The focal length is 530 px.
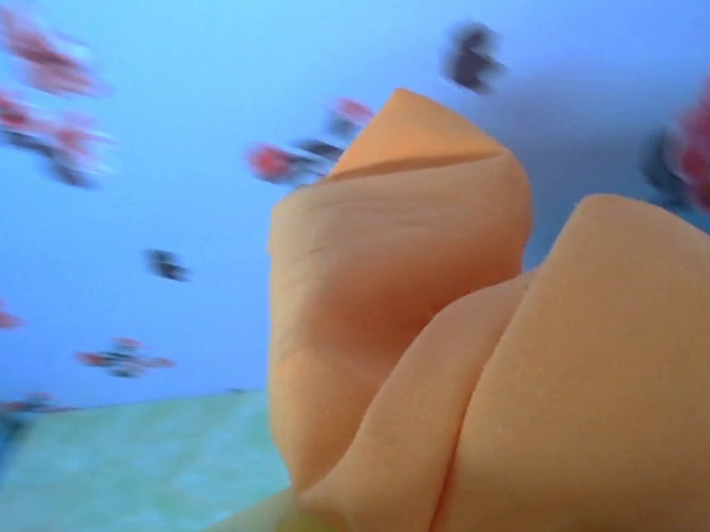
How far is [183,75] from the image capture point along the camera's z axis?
1.168 ft

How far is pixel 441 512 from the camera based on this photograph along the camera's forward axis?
6.9cm

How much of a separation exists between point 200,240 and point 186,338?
0.548ft

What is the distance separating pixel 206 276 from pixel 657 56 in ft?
1.311

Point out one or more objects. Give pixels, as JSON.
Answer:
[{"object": "orange cloth", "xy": [534, 381]}]

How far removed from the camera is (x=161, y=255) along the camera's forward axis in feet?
1.621

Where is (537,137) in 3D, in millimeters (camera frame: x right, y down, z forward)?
(121, -86, 348)

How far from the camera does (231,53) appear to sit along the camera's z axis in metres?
0.339

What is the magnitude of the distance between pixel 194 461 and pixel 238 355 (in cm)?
13.9

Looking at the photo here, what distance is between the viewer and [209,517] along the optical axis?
1.849 ft

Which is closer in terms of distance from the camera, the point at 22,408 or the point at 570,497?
the point at 570,497

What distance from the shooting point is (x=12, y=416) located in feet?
2.665

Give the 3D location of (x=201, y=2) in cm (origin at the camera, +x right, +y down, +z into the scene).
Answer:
(-9.0, -15.6, 31.9)

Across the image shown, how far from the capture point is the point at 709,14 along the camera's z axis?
0.906 feet

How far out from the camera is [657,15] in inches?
11.07

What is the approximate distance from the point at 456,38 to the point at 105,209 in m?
0.320

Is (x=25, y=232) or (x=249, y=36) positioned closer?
(x=249, y=36)

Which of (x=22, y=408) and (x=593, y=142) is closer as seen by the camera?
(x=593, y=142)
